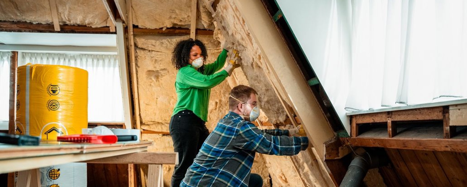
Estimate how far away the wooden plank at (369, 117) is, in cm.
161.5
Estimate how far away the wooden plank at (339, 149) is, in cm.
195.7
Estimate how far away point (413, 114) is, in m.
1.293
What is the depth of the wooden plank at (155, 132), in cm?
413.7
